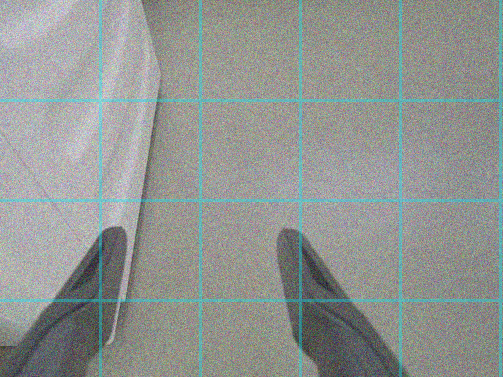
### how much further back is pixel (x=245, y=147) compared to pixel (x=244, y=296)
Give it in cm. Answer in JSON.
{"estimate_cm": 13.0}

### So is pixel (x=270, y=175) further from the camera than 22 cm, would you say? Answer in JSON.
{"estimate": true}

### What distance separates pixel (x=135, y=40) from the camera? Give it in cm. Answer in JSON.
{"estimate_cm": 45.6}

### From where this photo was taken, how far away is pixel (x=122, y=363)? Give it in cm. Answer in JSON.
{"estimate_cm": 35.7}

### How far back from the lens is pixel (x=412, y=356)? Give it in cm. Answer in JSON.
{"estimate_cm": 36.0}

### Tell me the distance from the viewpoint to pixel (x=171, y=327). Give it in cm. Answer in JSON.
{"estimate_cm": 37.8}

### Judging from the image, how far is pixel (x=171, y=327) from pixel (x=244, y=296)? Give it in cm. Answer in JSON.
{"estimate_cm": 8.0}

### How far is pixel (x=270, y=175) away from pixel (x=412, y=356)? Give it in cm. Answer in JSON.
{"estimate_cm": 23.9}

